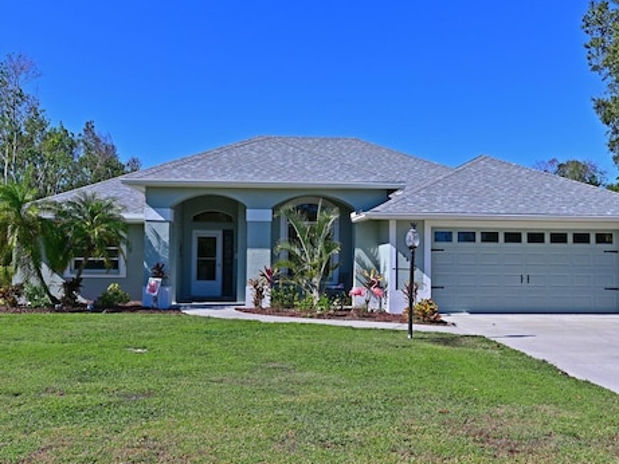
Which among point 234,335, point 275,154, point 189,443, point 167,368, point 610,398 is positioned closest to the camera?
point 189,443

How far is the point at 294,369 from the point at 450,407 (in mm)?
2494

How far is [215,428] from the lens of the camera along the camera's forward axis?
5.03m

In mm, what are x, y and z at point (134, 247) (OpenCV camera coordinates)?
(-5180, 454, 17316)

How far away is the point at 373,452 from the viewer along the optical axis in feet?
14.7

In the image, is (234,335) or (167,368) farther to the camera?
(234,335)

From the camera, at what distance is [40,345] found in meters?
9.46

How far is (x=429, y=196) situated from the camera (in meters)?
15.4

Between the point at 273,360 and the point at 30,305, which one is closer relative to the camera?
the point at 273,360

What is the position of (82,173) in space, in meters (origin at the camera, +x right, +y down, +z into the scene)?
(-15.97, -4.12, 41.05)

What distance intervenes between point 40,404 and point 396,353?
5170mm

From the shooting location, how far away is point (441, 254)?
1517cm

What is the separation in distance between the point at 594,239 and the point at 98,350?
41.7 feet

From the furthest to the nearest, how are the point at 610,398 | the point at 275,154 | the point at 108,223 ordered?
the point at 275,154 > the point at 108,223 > the point at 610,398

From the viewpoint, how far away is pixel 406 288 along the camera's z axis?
1458 cm

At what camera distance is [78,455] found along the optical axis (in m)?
4.36

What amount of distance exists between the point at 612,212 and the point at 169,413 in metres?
13.4

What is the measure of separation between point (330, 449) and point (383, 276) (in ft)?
36.1

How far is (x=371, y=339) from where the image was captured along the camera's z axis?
34.4 feet

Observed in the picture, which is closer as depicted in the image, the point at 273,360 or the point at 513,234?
the point at 273,360

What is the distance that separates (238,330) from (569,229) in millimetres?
9389

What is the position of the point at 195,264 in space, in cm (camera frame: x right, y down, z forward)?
(-365, 105, 1865)

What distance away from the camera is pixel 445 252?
15.2 metres
